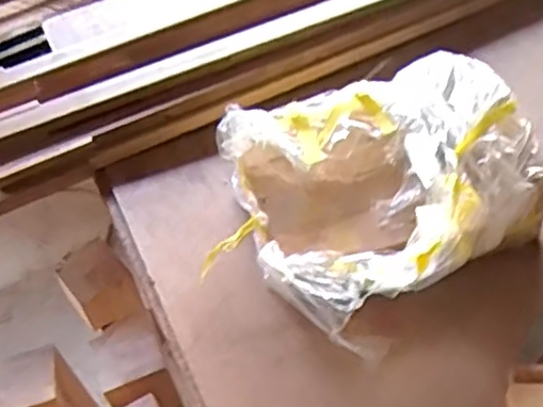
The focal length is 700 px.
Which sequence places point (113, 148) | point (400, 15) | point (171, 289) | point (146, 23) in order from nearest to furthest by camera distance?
point (171, 289)
point (113, 148)
point (400, 15)
point (146, 23)

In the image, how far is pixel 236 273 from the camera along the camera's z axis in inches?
32.18

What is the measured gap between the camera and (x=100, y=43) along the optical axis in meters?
1.186

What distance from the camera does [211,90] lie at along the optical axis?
101.2cm

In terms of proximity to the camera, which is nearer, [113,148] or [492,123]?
[492,123]

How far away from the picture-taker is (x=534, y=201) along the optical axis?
0.747 m

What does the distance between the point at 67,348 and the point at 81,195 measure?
520mm

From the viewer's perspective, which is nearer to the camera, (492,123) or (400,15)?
(492,123)

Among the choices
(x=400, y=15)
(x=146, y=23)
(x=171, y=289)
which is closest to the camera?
(x=171, y=289)

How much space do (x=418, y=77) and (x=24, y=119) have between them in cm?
55.4

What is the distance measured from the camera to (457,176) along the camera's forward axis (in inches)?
28.35

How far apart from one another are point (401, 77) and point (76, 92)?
18.70 inches

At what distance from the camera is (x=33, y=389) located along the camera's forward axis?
86.5 cm

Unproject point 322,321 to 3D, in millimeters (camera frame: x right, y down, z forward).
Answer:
(52, 119, 703)

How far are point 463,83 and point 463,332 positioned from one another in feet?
0.962

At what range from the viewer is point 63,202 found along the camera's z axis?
6.547 ft

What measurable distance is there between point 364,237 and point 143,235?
28.8 cm

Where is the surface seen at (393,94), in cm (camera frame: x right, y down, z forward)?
(14.7, -13.2, 84.1)

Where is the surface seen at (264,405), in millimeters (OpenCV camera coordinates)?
(-8, 209, 718)

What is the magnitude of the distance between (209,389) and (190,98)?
44.5 centimetres

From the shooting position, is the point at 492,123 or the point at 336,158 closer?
the point at 492,123

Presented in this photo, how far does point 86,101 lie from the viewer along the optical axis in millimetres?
1011

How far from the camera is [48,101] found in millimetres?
1003
